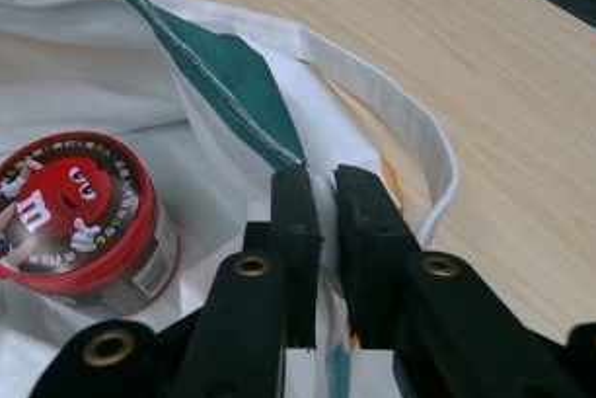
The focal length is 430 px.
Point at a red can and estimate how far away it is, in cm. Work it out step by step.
Location: (74, 231)
Endpoints: (50, 298), (114, 139)
Span in pixels = sqrt((114 - 50)^2 + (298 - 139)^2) = 171 px
Actual span ≈ 6.6 cm
Distance = focal length * actual span / span in pixels = 430 * 6.6 / 171 = 16.6 cm
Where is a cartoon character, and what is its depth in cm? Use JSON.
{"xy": [57, 190], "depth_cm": 16.1}
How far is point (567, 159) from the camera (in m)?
0.274
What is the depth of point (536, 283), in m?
0.233
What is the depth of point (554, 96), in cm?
30.0
